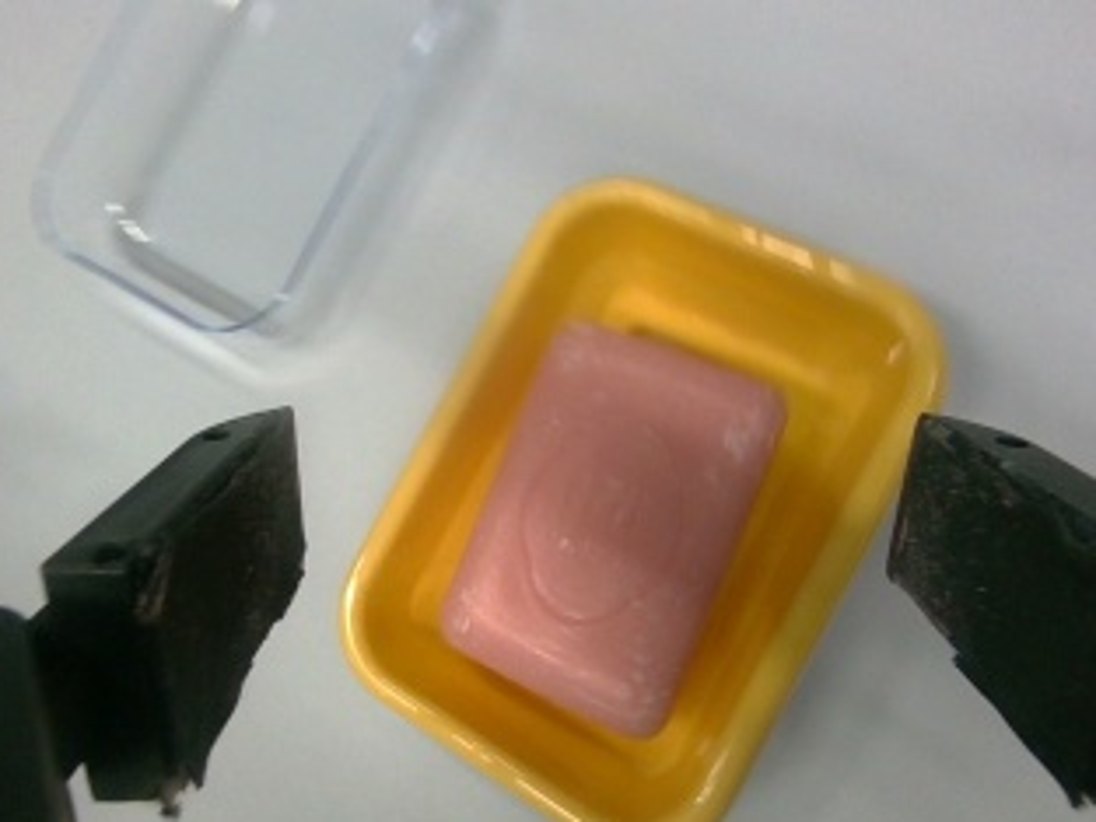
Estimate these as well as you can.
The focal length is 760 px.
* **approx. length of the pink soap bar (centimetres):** 7.5
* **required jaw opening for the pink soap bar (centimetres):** 4.9
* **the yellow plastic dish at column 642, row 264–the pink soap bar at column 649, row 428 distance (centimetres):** 5.0
